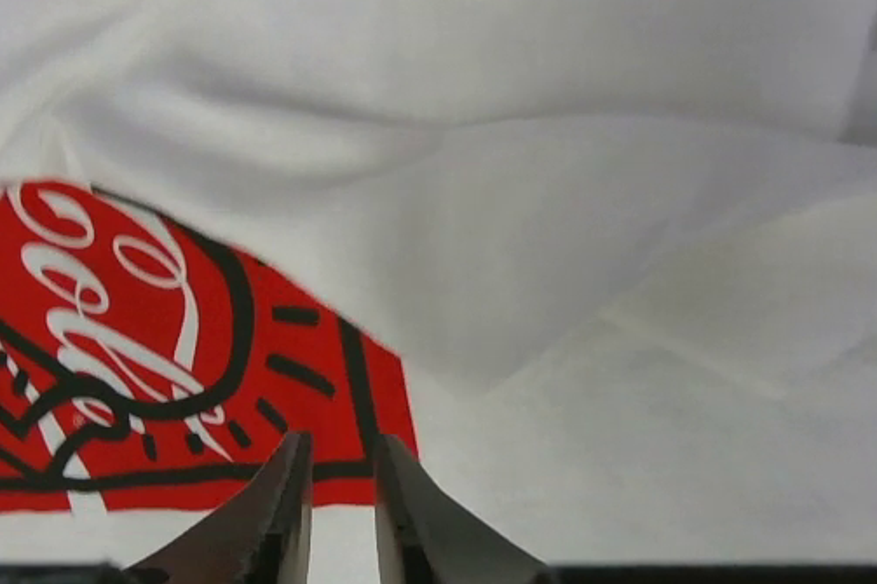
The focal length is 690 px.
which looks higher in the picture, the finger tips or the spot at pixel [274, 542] The finger tips.
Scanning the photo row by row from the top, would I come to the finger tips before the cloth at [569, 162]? No.
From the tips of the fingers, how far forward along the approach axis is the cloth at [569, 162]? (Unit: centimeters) Approximately 6.8 cm.
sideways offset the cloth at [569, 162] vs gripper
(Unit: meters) Right by 0.058 m.
